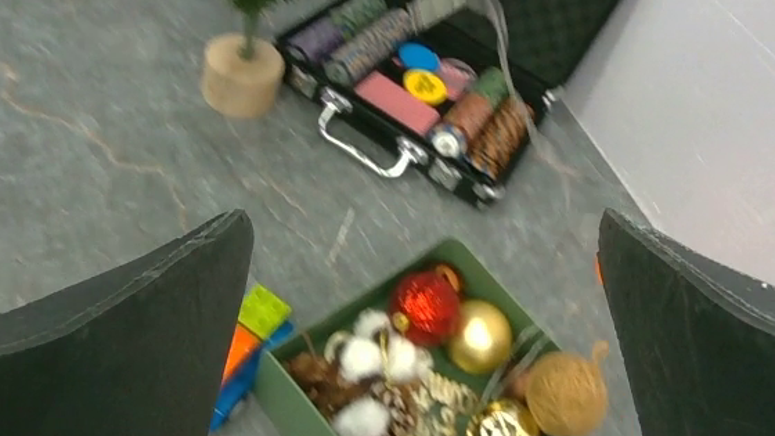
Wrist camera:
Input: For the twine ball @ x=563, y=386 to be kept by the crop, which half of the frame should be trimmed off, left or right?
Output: left
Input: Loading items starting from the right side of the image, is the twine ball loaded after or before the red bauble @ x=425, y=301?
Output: before
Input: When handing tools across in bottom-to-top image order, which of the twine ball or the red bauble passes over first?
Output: the twine ball
